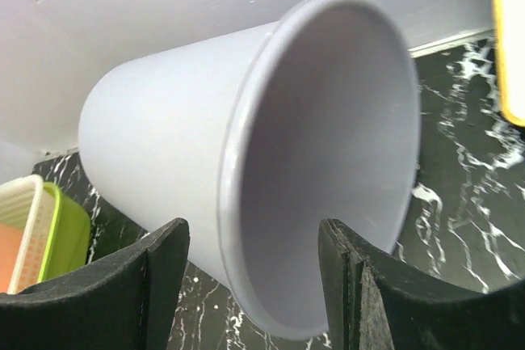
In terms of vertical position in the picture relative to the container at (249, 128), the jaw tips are further down.
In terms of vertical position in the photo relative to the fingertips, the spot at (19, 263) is further down.
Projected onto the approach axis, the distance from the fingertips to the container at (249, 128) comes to 5 centimetres.
